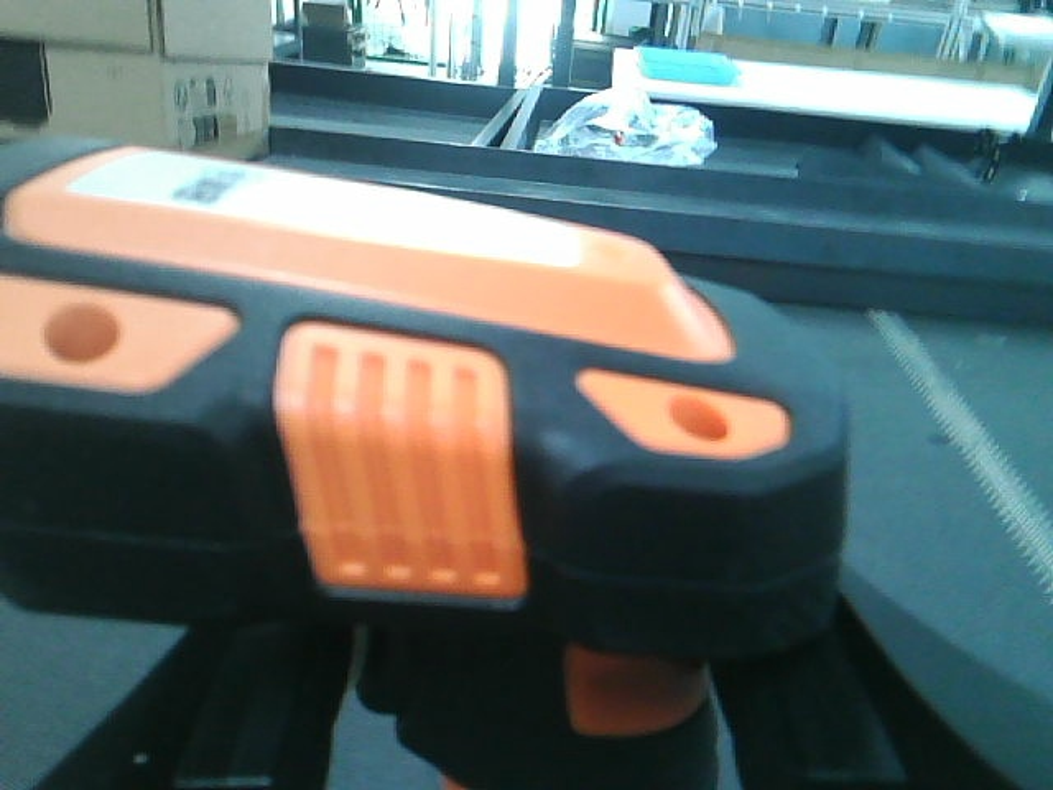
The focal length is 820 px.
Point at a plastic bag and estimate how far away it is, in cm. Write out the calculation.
Pixel: (616, 124)
Edge pixels: (559, 117), (713, 134)
Size in pixels = sqrt((713 - 559)**2 + (134 - 117)**2) = 155 px
Physical size ~ 28.5 cm
Distance from the camera = focal length * physical size / size in pixels = 820 * 28.5 / 155 = 150.8 cm
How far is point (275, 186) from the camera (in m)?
0.091
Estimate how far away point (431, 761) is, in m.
0.104
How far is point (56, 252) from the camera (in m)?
0.071
